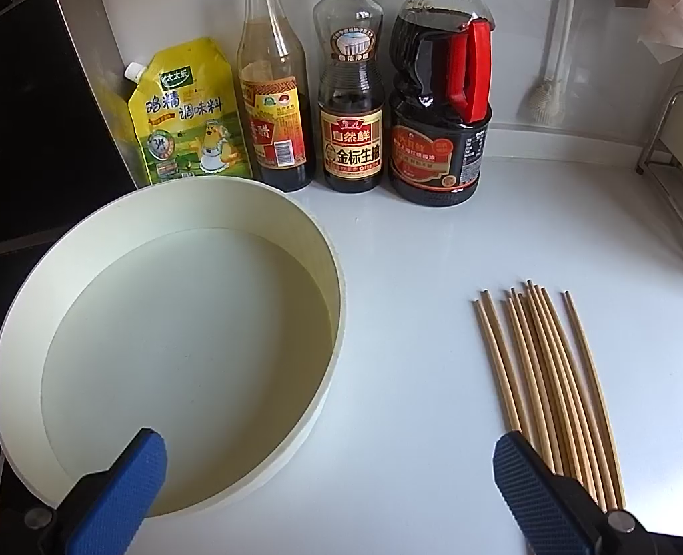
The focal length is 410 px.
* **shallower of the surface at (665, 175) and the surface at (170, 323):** The surface at (170, 323)
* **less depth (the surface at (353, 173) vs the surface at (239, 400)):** The surface at (239, 400)
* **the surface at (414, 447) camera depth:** 26.6 cm
